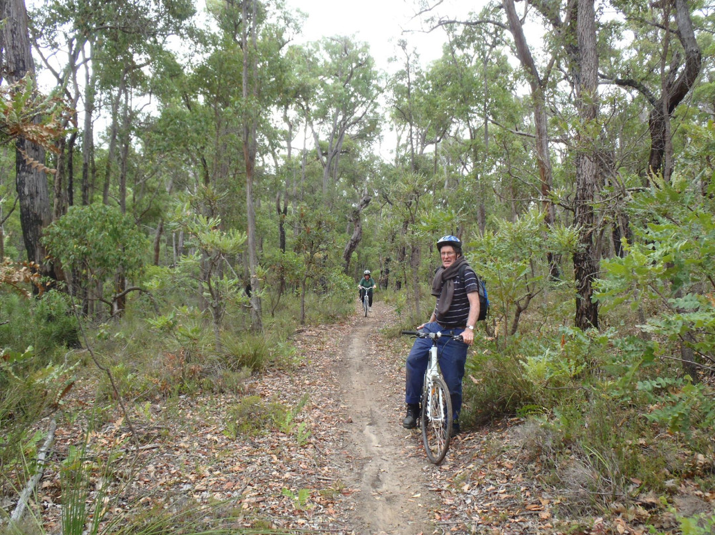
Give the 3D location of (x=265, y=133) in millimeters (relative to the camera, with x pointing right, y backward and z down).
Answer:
(-3323, -15070, -4824)

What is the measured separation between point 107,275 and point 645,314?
10869 mm

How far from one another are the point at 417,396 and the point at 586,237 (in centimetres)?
279

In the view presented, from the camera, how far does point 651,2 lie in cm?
749

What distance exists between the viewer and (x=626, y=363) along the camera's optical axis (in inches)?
108

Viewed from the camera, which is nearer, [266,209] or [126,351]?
[126,351]

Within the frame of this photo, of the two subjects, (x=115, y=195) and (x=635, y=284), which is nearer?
(x=635, y=284)

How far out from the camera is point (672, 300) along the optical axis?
235cm

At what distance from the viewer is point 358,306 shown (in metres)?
18.8

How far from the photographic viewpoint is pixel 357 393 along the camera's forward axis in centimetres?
671

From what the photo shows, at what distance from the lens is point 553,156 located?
45.3 ft

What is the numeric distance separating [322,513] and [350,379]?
165 inches

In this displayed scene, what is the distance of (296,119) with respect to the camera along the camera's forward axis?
26312 millimetres

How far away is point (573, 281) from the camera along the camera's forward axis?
4809mm

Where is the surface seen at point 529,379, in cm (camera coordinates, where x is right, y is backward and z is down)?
(156, -380, 102)

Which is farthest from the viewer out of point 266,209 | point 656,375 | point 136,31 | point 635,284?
point 266,209

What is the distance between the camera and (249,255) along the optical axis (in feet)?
31.8

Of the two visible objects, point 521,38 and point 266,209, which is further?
point 266,209

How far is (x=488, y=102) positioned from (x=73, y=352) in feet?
42.6

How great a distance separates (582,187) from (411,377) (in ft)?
10.2

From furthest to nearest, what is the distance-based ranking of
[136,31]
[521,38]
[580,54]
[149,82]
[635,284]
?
[149,82] → [136,31] → [521,38] → [580,54] → [635,284]

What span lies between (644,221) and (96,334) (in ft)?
28.8

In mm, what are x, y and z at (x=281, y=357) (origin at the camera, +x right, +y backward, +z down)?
(-1401, -7742, 1671)
